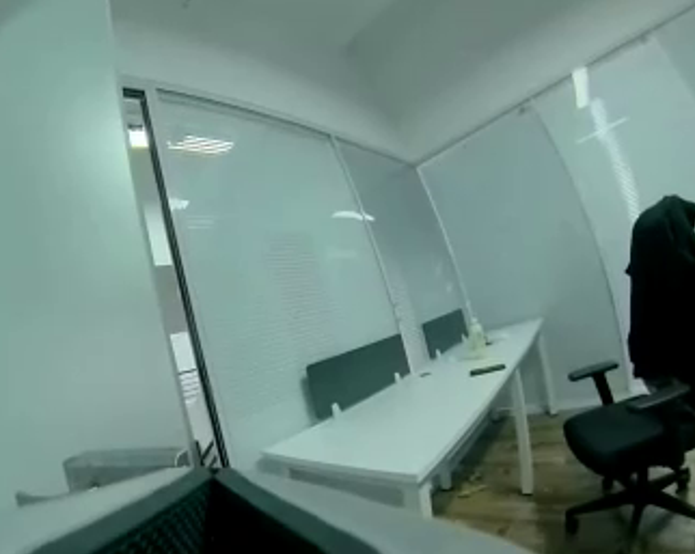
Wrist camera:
Please tell me the depth of the spot at <426, 483> as seen from the camera.
Answer:
The spot at <426, 483> lies at roughly 0.74 m from the camera.
Find the depth of the spot at <411, 270>.
Answer:
The z-distance from the camera to the spot at <411, 270> is 2.28 m.
How far into the scene is the spot at <26, 115>, counting from the camera?
Answer:
In camera coordinates, the spot at <26, 115> has a depth of 0.66 m.
Estimate the distance from the camera to the spot at <309, 113>.
Answer:
The camera depth at the spot at <309, 113> is 2.02 m.
If I'm looking through this camera, how far away is the spot at <424, 31>?
Answer:
The spot at <424, 31> sits 2.76 m from the camera.
How far from the spot at <368, 305> is the spot at <424, 31>?
Answer:
Straight-line distance, the spot at <424, 31> to the spot at <368, 305>: 2.65 m.
